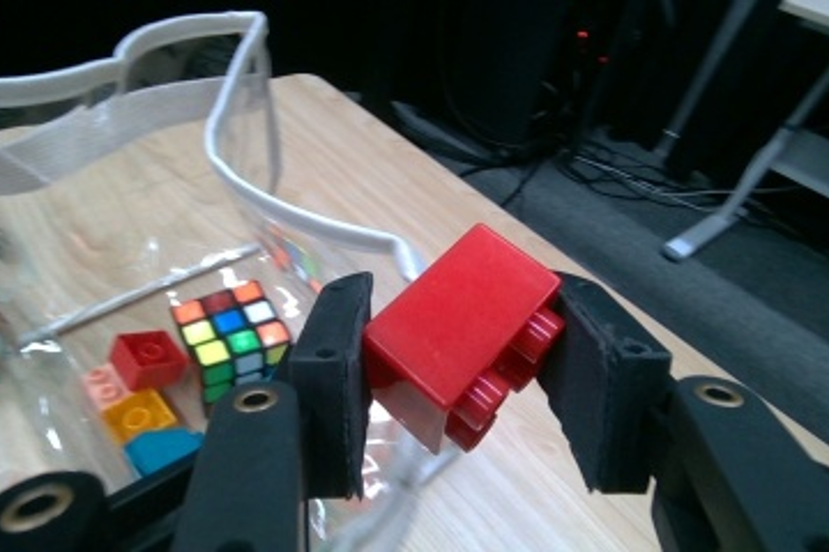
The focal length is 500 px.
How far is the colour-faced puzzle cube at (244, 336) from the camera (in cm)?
28.1
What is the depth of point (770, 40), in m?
1.562
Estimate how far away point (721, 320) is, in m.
1.423
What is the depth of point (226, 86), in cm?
23.2
